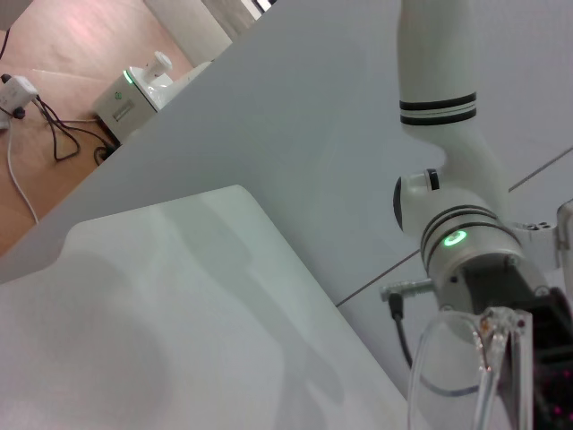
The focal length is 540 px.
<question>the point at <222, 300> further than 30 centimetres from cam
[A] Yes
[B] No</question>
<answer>A</answer>
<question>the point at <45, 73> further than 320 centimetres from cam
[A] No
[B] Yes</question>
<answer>A</answer>
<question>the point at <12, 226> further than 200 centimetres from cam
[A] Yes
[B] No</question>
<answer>B</answer>
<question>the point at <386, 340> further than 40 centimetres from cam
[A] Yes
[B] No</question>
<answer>A</answer>
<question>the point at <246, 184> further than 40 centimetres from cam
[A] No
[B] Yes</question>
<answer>B</answer>
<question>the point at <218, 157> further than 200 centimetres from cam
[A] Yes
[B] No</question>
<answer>B</answer>
